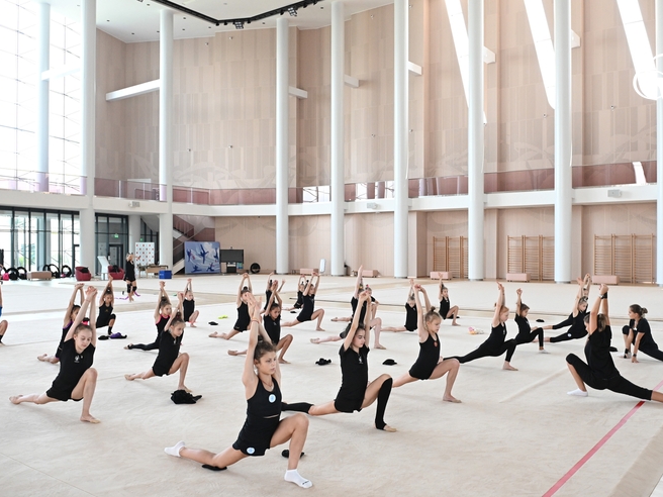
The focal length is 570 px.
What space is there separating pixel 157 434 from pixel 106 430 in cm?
54

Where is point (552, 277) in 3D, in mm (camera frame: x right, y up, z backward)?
(12123, -1581, -31138)

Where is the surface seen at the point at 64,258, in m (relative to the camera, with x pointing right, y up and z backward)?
(-16.63, -0.60, -35.47)

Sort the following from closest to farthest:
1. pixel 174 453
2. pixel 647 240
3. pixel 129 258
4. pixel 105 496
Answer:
pixel 105 496 < pixel 174 453 < pixel 129 258 < pixel 647 240

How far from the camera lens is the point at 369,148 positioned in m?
37.2

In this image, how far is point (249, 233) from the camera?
40783 mm

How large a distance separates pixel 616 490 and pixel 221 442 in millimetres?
3279

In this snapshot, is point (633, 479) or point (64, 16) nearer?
point (633, 479)

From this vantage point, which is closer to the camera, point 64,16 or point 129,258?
point 129,258

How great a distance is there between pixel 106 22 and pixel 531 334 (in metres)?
38.5

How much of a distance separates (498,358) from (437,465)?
5206mm

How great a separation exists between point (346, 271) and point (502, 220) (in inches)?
408

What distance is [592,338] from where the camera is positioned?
6.72 metres

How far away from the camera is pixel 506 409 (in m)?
6.39

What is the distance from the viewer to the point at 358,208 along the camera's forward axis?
35648 mm

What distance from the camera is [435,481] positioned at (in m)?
4.34

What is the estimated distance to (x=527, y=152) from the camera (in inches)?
1260

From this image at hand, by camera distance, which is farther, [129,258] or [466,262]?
[466,262]

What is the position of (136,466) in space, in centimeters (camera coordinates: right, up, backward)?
(-158, -177, -463)

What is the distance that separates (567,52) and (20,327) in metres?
26.6

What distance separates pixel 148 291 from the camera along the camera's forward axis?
23.3 metres

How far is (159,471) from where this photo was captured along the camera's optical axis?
453cm

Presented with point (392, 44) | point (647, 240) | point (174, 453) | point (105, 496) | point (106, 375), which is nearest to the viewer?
point (105, 496)
